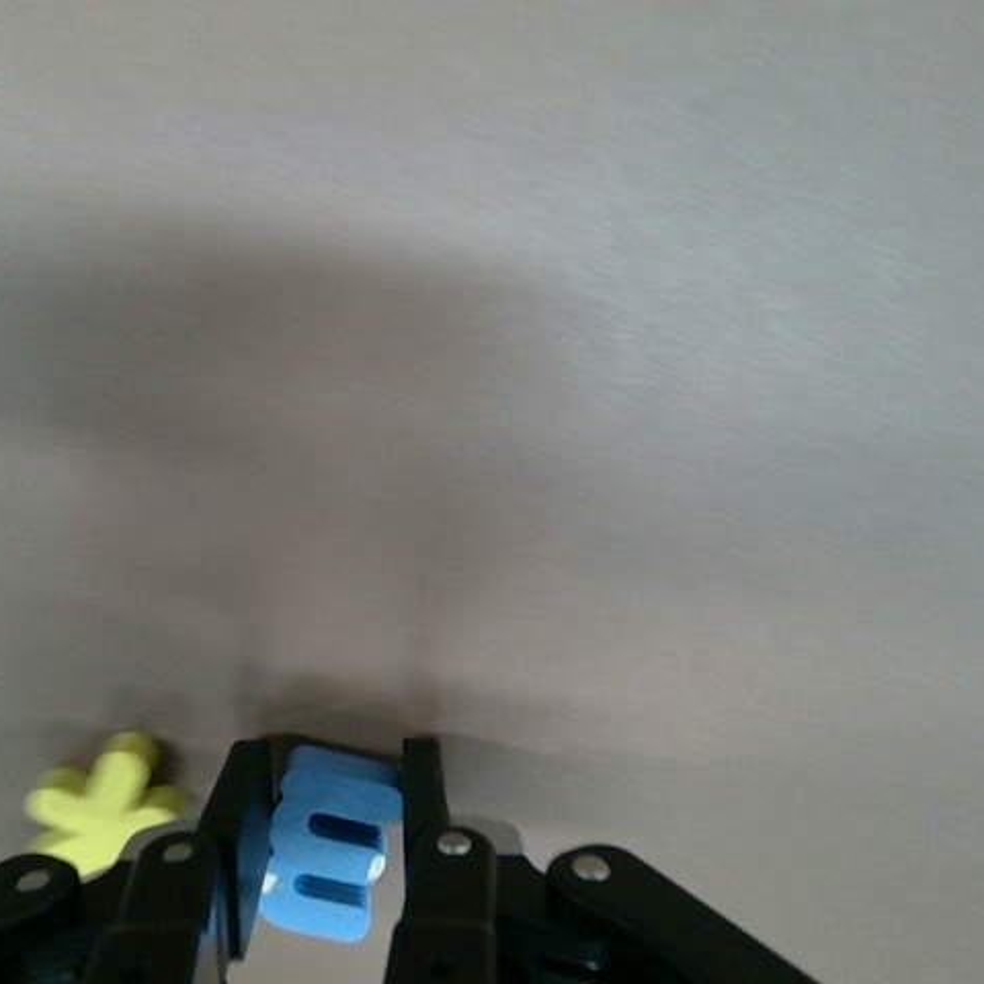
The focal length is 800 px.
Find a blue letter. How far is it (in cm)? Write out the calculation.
Position in the image: (324, 849)
Endpoints: (305, 933), (353, 753)
Size in pixels = √((353 − 305)² + (933 − 753)²) = 186 px
Physical size ≈ 3.6 cm
Depth = focal length × physical size / size in pixels = 800 × 3.6 / 186 = 15.5 cm
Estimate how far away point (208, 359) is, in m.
0.142
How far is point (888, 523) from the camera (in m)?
0.146
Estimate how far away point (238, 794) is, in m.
0.136
